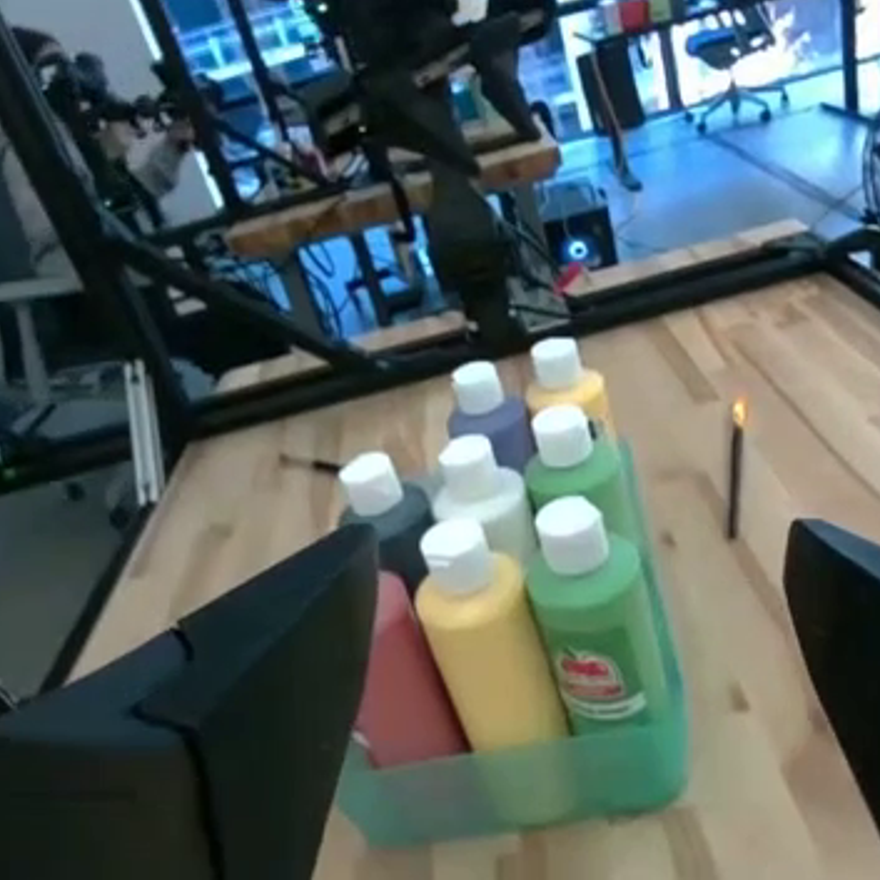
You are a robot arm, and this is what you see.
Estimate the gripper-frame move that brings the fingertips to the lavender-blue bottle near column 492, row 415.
left by 31 mm, down by 106 mm, forward by 351 mm
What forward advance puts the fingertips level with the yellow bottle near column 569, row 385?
360 mm
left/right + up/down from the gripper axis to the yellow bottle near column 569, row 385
right by 15 mm, down by 91 mm
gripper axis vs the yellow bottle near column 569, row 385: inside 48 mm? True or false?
false
